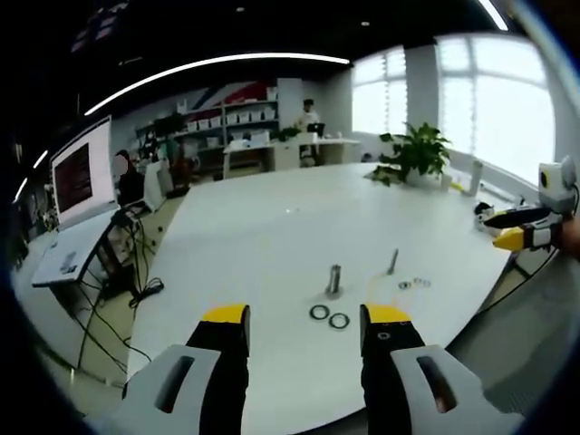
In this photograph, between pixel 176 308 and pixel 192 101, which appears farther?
pixel 192 101

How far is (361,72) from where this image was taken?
320.3cm

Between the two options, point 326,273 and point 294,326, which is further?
point 326,273

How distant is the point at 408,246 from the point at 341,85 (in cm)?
506.1

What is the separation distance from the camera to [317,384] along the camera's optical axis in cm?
19.0

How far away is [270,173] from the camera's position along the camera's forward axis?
1136 millimetres

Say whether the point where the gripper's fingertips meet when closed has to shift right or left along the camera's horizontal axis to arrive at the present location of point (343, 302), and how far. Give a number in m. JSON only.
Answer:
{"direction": "right", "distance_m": 0.077}

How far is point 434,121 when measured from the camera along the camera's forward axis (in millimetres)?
1926

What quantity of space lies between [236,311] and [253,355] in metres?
0.210

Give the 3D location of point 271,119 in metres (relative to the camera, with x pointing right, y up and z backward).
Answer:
(-0.850, 2.835, -4.729)

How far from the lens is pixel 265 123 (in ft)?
15.641

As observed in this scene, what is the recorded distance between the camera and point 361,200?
2.389ft

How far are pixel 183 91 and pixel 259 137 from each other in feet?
11.069

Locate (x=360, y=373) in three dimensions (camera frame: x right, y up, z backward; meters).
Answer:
(0.082, -0.214, -0.199)

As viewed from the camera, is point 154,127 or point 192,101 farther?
point 192,101

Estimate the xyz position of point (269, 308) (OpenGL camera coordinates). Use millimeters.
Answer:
(-58, -155, -315)

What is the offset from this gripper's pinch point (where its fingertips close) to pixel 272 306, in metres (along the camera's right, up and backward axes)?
(-0.051, -0.102, -0.194)

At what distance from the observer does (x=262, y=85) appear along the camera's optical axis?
173.24 inches

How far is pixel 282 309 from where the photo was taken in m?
0.314

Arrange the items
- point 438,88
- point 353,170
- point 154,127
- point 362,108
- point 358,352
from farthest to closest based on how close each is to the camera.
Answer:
1. point 362,108
2. point 154,127
3. point 438,88
4. point 353,170
5. point 358,352

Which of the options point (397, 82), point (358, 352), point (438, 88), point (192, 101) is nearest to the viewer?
point (358, 352)

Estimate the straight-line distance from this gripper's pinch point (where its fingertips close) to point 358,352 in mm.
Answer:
200

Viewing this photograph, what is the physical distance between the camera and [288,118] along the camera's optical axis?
484.7 centimetres

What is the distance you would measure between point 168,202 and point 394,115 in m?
4.512

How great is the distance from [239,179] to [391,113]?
320.9 centimetres

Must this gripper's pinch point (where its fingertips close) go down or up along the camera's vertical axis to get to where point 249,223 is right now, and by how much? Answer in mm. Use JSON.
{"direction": "up", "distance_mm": 45}

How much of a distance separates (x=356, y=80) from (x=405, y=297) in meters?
4.713
